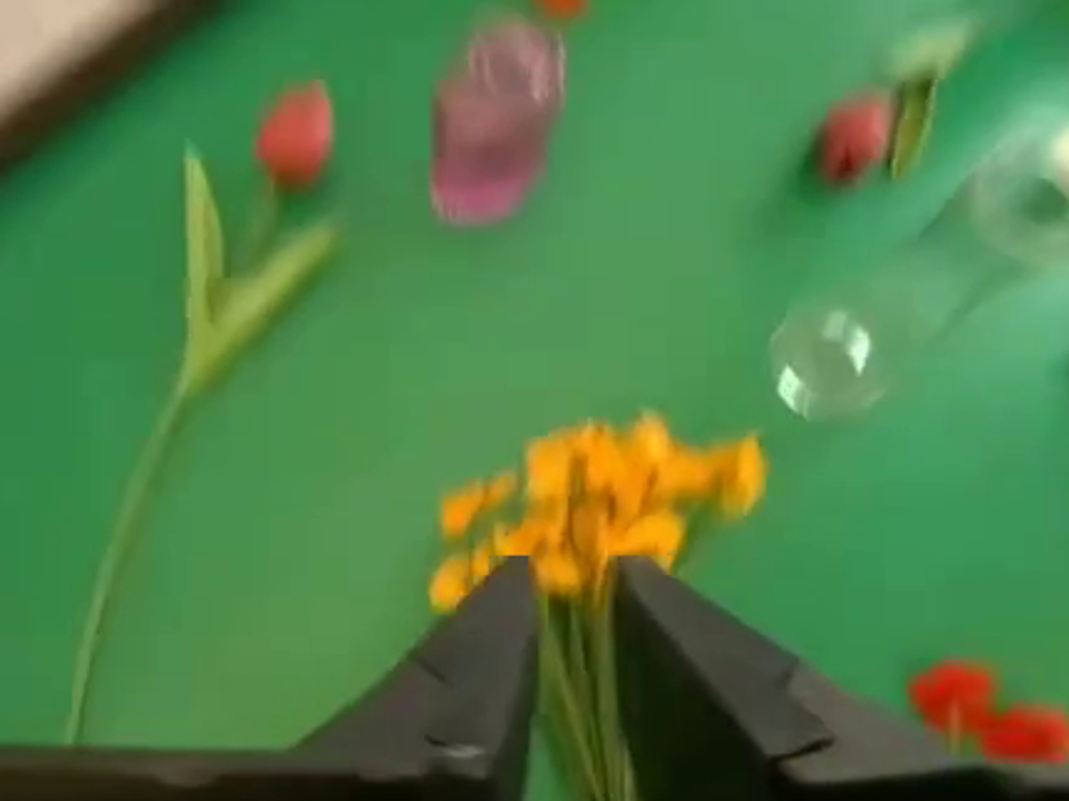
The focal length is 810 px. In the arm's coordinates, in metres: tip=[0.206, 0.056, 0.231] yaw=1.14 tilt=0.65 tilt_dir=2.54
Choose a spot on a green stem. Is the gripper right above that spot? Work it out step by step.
Green stem: at (152, 457)
Where the gripper would land: (430, 662)
Offset right in the picture ≈ -0.128 m
Offset up in the picture ≈ 0.090 m
Picture right, in the arm's axes = (cos(yaw), sin(yaw)) = (cos(1.14), sin(1.14)) = (0.418, 0.909)
Picture up, in the arm's axes = (-sin(yaw), cos(yaw)) = (-0.909, 0.418)
Move = offset right × picture right + offset up × picture up = -0.128 × (0.418, 0.909) + 0.090 × (-0.909, 0.418) = (-0.135, -0.079) m
Target = tip + move = (0.206, 0.056) + (-0.135, -0.079) = (0.071, -0.023) m
Distance to move = √((-0.135)² + (-0.079)²) = 0.156 m
Lined up (within 0.02 m)? 0.156 ≥ 0.02, so no
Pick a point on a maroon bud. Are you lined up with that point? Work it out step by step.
Maroon bud: at (856, 127)
Where the gripper would land: (430, 662)
Offset right in the picture ≈ 0.217 m
Offset up in the picture ≈ 0.270 m
Picture right, in the arm's axes = (cos(yaw), sin(yaw)) = (cos(1.14), sin(1.14)) = (0.418, 0.909)
Picture up, in the arm's axes = (-sin(yaw), cos(yaw)) = (-0.909, 0.418)
Move = offset right × picture right + offset up × picture up = 0.217 × (0.418, 0.909) + 0.270 × (-0.909, 0.418) = (-0.155, 0.310) m
Target = tip + move = (0.206, 0.056) + (-0.155, 0.310) = (0.051, 0.366) m
Distance to move = √((-0.155)² + 0.310²) = 0.347 m
Lined up (within 0.02 m)? 0.347 ≥ 0.02, so no
